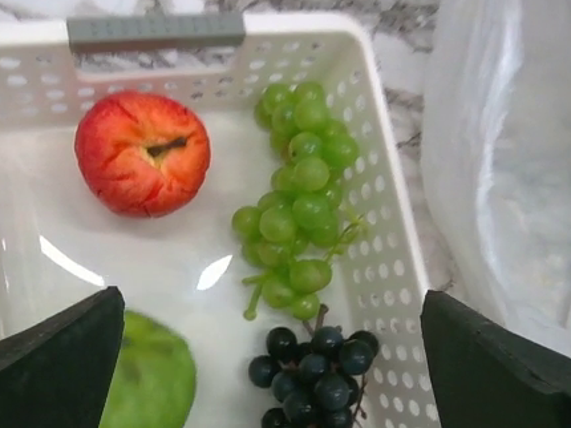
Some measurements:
> Taking depth into account, what's the distance between the spot at pixel (381, 379) and the spot at pixel (481, 209)?
A. 12.5 cm
B. 2.8 cm
C. 5.9 cm
D. 1.3 cm
A.
> Taking depth into account, what's the distance between the spot at pixel (380, 286) and the spot at pixel (476, 247)?
A. 12.7 cm
B. 6.3 cm
B.
> Taking depth into account, what's the distance between the spot at pixel (409, 396) and the spot at pixel (35, 121)?
A. 24.8 cm
B. 15.4 cm
A.
